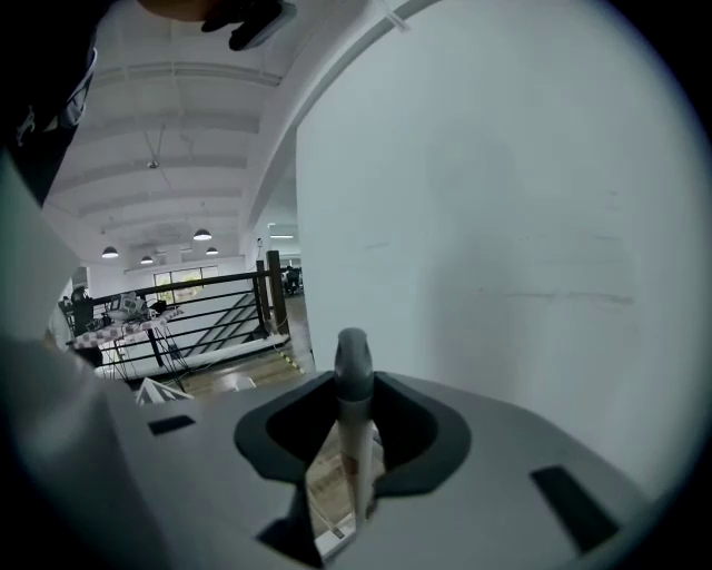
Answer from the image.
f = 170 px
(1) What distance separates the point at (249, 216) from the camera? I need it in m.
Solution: Around 2.707 metres
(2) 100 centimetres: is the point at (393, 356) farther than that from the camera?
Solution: No
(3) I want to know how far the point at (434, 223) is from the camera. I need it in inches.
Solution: Around 16.0 inches
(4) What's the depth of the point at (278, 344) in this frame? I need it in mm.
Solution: Around 1950 millimetres
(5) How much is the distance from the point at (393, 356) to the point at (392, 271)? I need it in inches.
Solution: Around 12.2 inches
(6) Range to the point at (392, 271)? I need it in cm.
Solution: Around 53.8 centimetres
